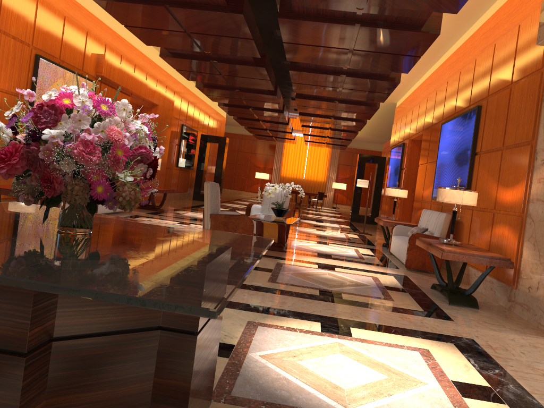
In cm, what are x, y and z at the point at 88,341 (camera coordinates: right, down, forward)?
(-60, 51, 154)

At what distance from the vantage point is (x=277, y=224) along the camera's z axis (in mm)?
7247

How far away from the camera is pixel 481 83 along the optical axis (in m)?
7.10

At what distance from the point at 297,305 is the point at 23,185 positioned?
295 cm

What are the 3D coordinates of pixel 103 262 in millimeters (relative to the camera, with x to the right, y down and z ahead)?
(-536, 245, 1500)

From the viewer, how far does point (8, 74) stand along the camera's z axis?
22.6 ft

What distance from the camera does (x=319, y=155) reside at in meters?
28.7

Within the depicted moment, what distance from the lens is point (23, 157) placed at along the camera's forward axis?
1.77 m

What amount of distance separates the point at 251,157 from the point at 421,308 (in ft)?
81.3

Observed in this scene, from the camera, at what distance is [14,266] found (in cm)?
129

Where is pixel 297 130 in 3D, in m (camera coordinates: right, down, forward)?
(1.49, -3.14, 27.25)

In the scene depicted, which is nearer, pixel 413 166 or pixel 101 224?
pixel 101 224

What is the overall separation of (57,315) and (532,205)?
4.95 meters

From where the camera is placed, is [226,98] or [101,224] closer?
[101,224]

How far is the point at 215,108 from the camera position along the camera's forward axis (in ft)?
67.3

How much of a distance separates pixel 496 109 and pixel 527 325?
298 centimetres

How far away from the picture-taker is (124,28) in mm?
10580

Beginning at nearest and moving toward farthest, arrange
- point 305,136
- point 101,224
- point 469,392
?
point 101,224 → point 469,392 → point 305,136

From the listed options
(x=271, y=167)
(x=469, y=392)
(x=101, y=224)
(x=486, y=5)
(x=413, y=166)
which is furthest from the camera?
(x=271, y=167)

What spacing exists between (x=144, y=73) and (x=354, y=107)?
5459mm

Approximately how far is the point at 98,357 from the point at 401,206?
11414 mm

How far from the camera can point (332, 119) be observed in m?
15.1

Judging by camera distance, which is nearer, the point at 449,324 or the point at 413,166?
the point at 449,324
